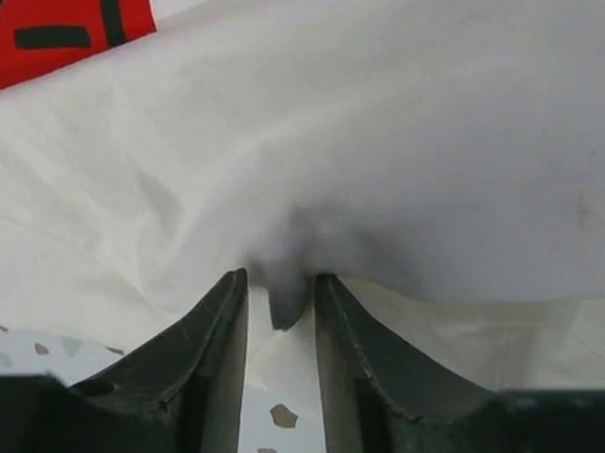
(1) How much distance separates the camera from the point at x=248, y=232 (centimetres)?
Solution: 17.4
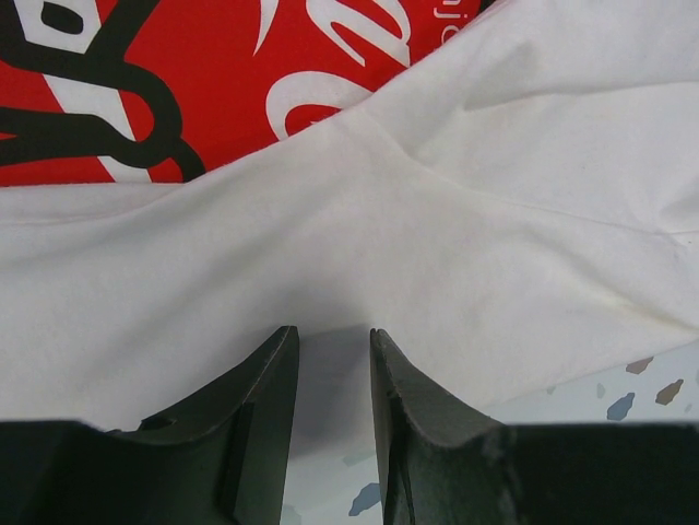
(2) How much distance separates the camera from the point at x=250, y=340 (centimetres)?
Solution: 14.5
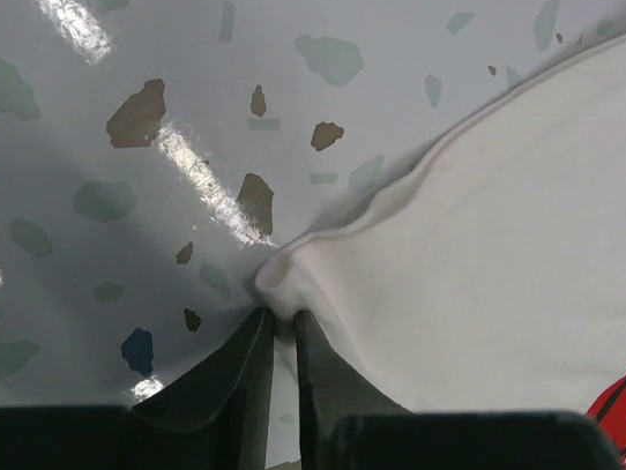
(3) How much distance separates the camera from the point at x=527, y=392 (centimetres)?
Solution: 24.2
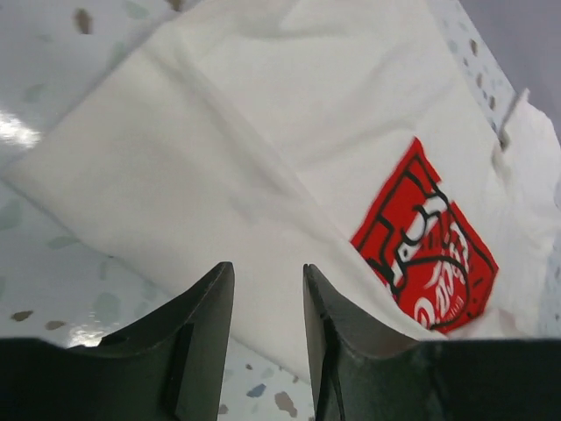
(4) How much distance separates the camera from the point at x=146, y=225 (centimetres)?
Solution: 21.0
